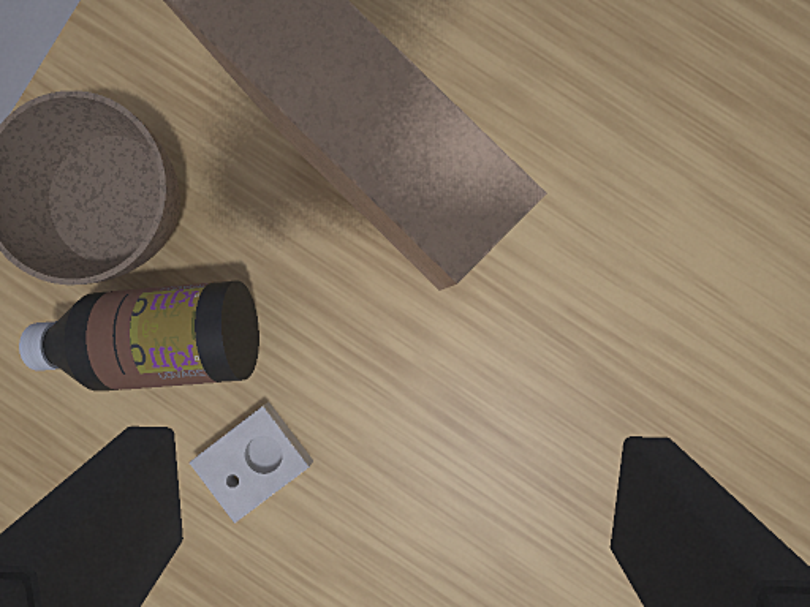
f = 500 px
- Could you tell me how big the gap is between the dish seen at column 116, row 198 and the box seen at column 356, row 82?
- approx. 2.7 inches
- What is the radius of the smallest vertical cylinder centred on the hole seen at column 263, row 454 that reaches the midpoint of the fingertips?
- approx. 4.7 inches
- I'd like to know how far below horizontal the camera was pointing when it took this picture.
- approx. 87°
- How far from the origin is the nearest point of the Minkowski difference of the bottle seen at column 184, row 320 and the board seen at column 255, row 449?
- approx. 0.9 inches
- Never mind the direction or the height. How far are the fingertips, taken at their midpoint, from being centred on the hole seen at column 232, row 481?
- approx. 5.7 inches
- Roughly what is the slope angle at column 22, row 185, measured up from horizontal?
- approx. 72°
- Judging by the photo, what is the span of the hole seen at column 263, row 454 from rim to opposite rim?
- approx. 1.0 inches
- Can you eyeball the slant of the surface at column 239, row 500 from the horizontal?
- approx. 0°
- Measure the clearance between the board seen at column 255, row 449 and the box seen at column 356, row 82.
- approx. 5.3 inches
